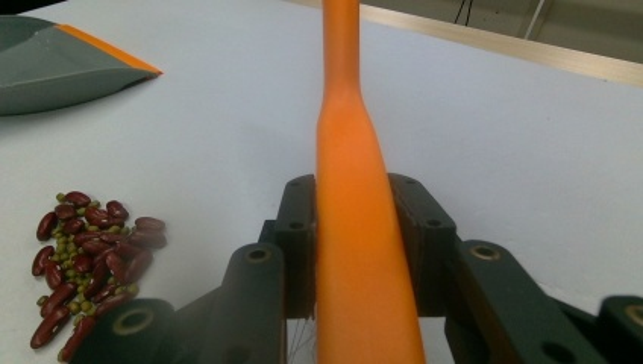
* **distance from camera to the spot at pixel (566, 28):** 43.8 inches
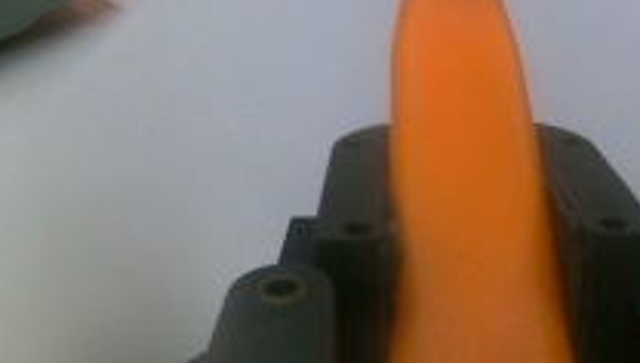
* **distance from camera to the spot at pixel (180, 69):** 10.9 inches
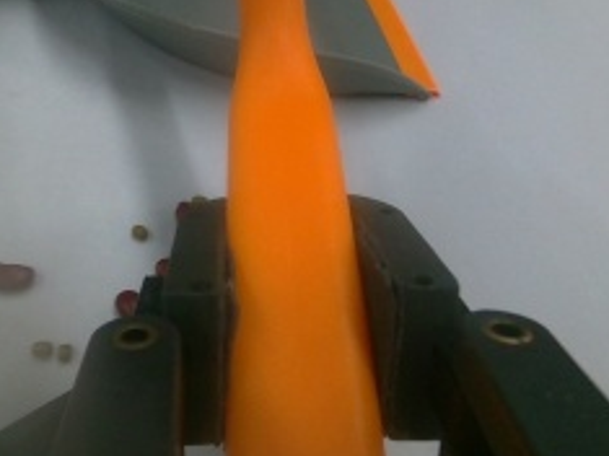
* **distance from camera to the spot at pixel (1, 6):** 8.5 inches
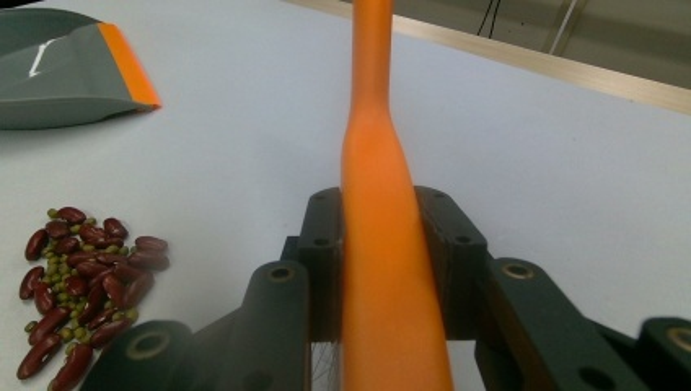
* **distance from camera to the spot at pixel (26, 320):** 5.7 inches
